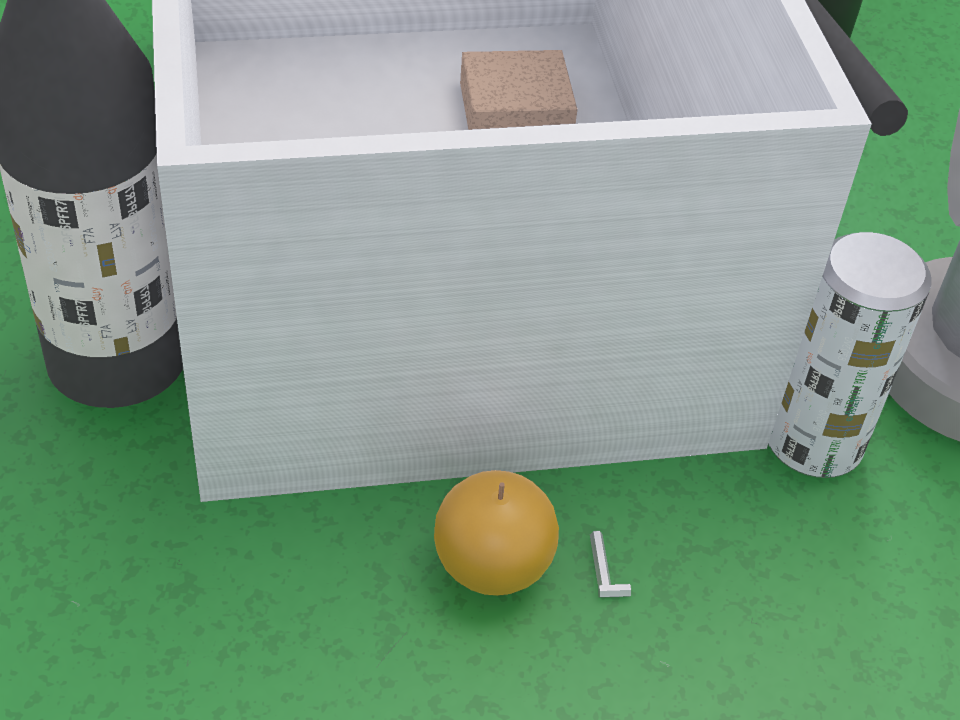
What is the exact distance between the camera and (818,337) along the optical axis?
0.714 m

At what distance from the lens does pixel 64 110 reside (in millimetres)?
643

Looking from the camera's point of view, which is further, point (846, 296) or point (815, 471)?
point (815, 471)

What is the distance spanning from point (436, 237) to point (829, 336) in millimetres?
204

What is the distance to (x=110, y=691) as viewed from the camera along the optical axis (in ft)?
2.199

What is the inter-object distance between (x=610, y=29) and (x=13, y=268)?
422mm

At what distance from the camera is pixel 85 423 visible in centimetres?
77.5

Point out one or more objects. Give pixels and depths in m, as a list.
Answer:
- box [516, 89]: 0.944 m

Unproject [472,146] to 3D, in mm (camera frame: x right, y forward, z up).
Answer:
(-3, 604, 87)

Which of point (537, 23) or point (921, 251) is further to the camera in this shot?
point (537, 23)

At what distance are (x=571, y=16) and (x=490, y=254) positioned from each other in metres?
0.437

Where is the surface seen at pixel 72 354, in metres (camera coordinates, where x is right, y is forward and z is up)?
(-0.209, 0.755, 0.003)

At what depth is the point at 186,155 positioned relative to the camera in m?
0.589

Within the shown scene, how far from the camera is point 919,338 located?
0.806m

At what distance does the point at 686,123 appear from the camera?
2.043 ft

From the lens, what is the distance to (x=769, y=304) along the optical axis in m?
0.706

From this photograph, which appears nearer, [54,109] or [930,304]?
[54,109]

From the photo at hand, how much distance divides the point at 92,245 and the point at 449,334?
17.5cm
